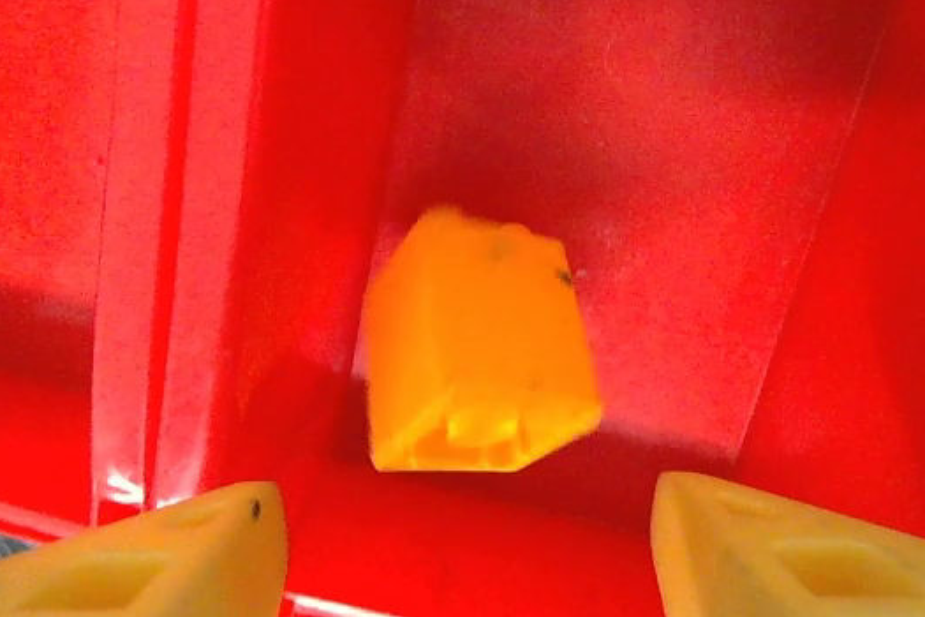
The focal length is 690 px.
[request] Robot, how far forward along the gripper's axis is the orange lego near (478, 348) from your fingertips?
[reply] Around 0.029 metres.
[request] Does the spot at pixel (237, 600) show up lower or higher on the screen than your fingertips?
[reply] Lower.
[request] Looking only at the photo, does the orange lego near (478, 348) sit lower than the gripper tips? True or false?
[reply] False.
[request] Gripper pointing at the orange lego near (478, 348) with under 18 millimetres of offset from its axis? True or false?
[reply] True.
